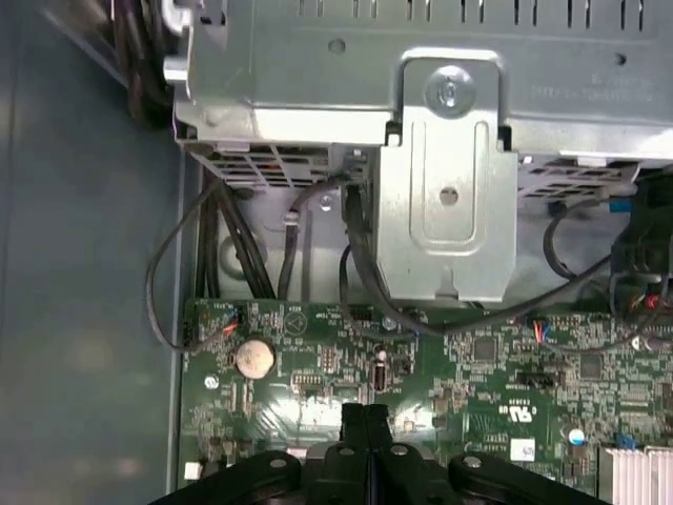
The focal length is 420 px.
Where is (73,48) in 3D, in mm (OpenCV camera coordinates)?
(-77, -62, 122)

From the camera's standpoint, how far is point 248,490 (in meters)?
0.092

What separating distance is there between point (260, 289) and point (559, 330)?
6.52 inches

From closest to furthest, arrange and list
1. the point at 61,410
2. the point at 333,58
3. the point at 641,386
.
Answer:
the point at 61,410 < the point at 333,58 < the point at 641,386

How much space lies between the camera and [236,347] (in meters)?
0.223

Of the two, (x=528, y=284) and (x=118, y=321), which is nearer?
(x=118, y=321)

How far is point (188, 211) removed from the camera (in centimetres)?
20.4

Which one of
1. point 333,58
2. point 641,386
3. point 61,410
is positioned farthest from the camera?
point 641,386

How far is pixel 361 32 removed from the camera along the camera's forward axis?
14.5cm

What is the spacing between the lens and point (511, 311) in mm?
216

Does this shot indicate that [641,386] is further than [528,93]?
Yes

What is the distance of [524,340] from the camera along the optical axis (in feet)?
0.737

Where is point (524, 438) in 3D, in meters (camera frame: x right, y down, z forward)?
(0.102, 0.097, 0.223)

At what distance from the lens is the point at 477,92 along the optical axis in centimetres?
14.5

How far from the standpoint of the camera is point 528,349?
0.224 metres

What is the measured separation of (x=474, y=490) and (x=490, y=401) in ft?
0.441

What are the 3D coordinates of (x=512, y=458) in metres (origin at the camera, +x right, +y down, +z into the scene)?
(0.096, 0.108, 0.222)

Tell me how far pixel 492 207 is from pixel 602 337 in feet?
0.445

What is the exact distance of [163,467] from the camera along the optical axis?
0.688 feet

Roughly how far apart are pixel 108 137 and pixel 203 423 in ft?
0.499

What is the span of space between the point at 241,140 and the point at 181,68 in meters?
0.032

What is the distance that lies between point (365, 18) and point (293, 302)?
138 mm

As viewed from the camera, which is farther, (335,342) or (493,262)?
(335,342)
